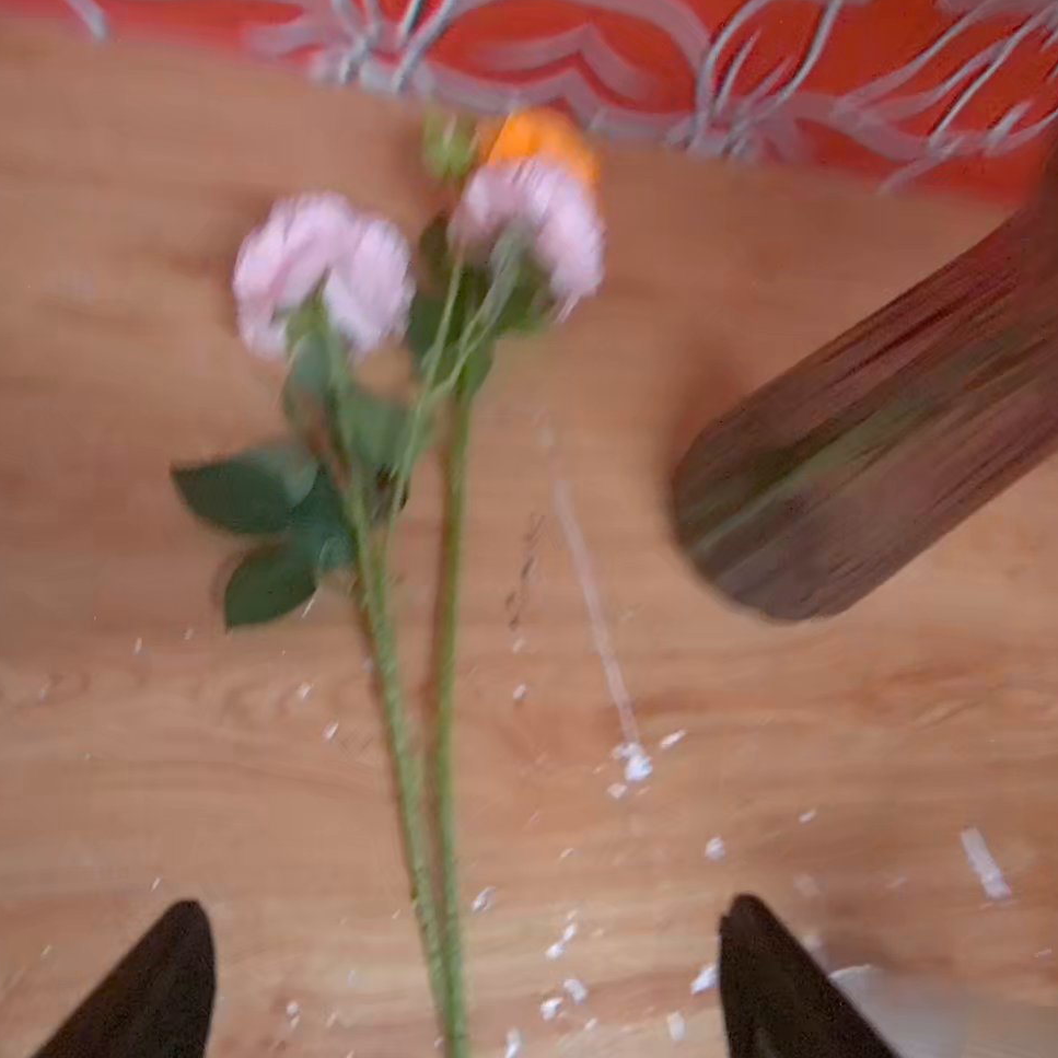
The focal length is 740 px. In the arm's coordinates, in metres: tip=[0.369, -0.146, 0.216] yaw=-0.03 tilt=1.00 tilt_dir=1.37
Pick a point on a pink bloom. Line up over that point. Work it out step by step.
Pink bloom: pixel (315, 243)
Spot straight below the gripper: (307, 954)
Error right in the image ≈ -0.026 m
Error up in the image ≈ 0.252 m
Image right, in the arm's axes = (cos(yaw), sin(yaw)) = (cos(-0.03), sin(-0.03)) = (1.000, -0.030)
Image up, in the arm's axes = (-sin(yaw), cos(yaw)) = (0.030, 1.000)
Move = error right × image right + error up × image up = -0.026 × (1.000, -0.030) + 0.252 × (0.030, 1.000) = (-0.018, 0.253) m
Target = tip + move = (0.369, -0.146) + (-0.018, 0.253) = (0.351, 0.107) m
Distance to move = √((-0.018)² + 0.253²) = 0.254 m
Already lined up (within 0.02 m)? 0.254 ≥ 0.02, so no
